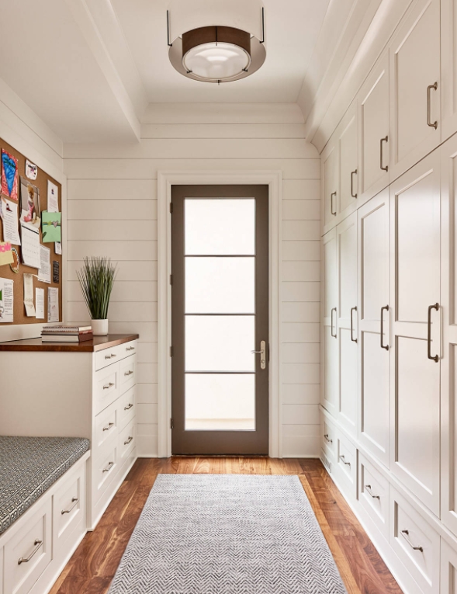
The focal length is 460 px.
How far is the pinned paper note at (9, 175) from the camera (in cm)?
267.0
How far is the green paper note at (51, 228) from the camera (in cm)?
321.3
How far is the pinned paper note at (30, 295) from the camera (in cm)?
294.7
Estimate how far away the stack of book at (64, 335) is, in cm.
260.5
